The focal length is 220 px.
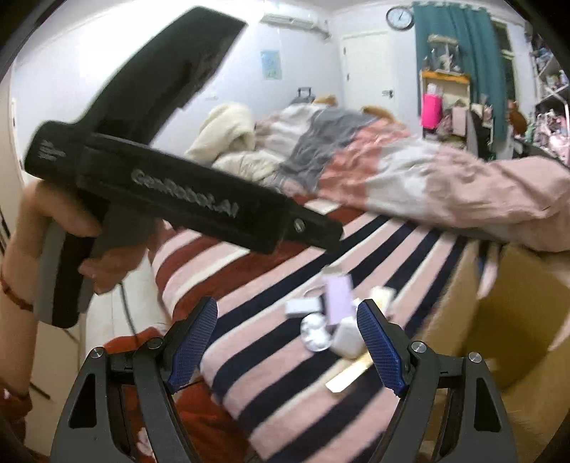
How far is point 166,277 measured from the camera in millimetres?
434

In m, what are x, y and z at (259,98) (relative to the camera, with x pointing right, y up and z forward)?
(-0.291, 1.695, 2.156)

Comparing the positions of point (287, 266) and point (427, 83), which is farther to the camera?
point (427, 83)

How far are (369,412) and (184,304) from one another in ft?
1.126

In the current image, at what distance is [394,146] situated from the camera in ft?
1.727

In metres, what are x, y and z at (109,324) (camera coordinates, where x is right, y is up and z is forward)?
(-0.959, -0.446, 0.849)

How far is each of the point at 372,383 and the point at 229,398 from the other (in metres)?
0.179

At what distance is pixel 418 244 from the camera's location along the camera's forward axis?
42.1cm

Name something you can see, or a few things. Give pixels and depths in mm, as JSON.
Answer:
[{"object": "lilac case", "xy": [338, 297], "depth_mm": 304}]

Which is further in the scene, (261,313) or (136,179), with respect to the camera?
(261,313)

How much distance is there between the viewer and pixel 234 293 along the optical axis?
1.184ft

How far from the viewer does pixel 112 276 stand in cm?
9.7

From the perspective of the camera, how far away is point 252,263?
0.420 meters

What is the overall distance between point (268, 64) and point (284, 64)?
24.5 centimetres

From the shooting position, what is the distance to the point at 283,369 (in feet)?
0.810

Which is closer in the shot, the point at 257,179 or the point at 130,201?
the point at 130,201

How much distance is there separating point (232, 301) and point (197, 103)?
2270 millimetres

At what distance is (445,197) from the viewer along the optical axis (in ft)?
1.300
